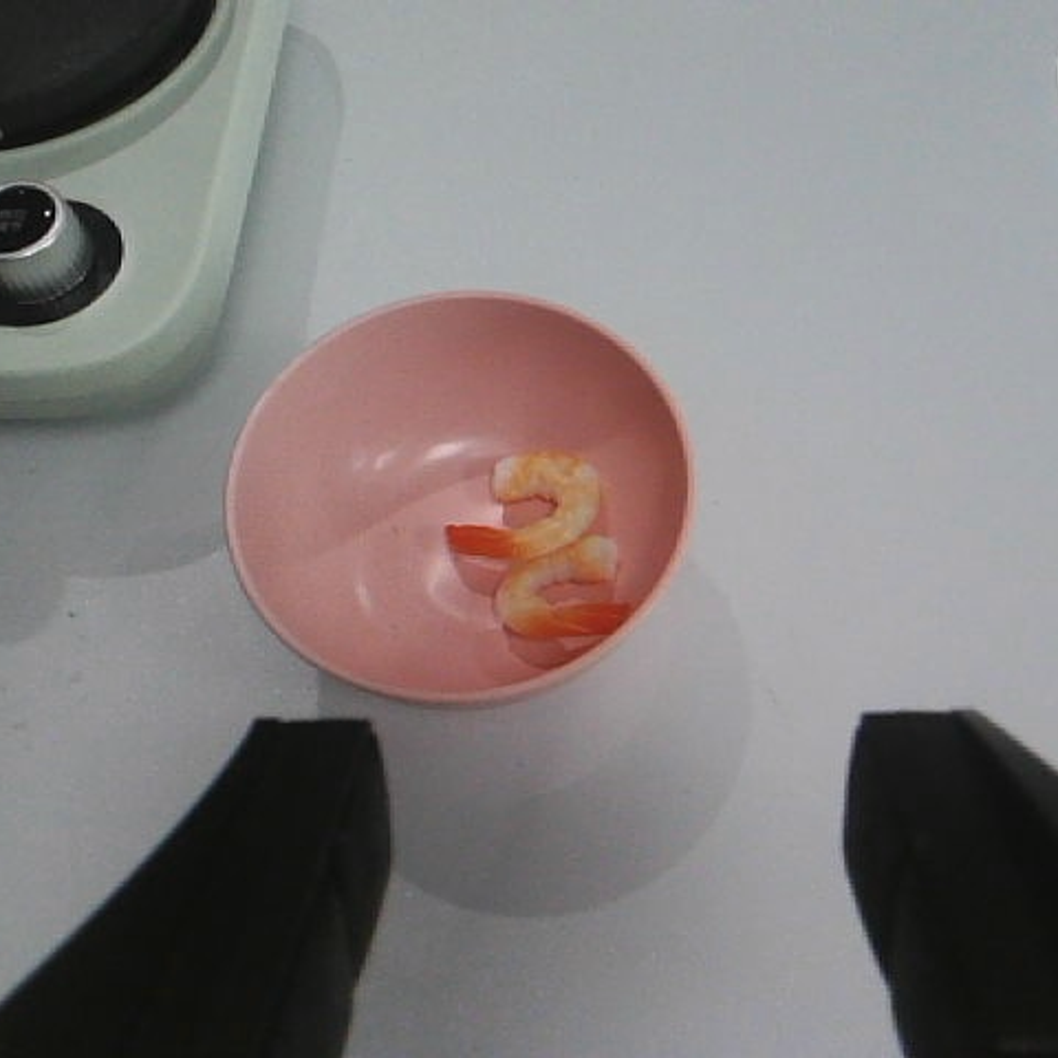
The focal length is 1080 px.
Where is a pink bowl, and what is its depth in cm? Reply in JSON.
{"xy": [371, 446], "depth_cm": 36.0}
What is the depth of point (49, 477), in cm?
38.3
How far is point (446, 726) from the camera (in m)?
0.343
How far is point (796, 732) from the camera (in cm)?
34.0
